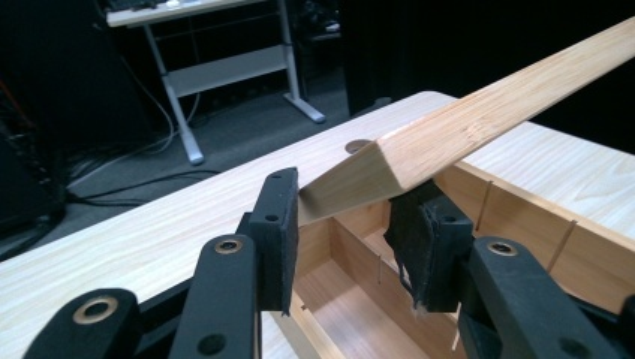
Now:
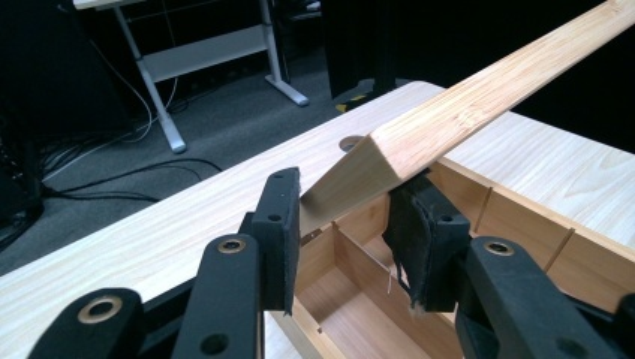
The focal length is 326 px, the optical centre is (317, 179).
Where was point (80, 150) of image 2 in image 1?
[104, 159]
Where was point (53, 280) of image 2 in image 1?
[59, 263]
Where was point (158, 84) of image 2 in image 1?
[180, 99]
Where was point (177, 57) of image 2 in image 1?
[200, 74]
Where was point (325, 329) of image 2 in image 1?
[318, 321]
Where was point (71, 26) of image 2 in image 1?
[104, 42]
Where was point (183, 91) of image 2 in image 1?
[204, 107]
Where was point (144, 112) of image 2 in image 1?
[166, 126]
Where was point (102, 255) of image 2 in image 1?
[107, 241]
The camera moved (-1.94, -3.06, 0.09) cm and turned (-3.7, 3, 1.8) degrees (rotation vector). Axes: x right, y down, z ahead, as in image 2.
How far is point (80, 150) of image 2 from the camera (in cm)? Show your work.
In image 1: (104, 159)
Lens distortion: small
With the camera's turn undone = (104, 159) rotated by (3.7, -3, -1.8) degrees = (77, 144)
Disparity in y = 144 - 150 = -6 px, too small to triangulate
Depth: about 179.5 cm
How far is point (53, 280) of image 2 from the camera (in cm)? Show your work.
In image 1: (59, 263)
Lens distortion: small
With the camera's turn undone = (59, 263) rotated by (3.7, -3, -1.8) degrees = (37, 253)
Disparity in y = 253 - 280 = -27 px
Pixels from centre = 253 - 179 = 74 px
Depth = (focal length * move down - pixels from centre * move ahead) / disparity = (326 * (-3.06) - 74 * 0.09) / (-27) = (-997.56 - 6.66) / (-27) = -1004.22 / (-27) = 37.2 cm
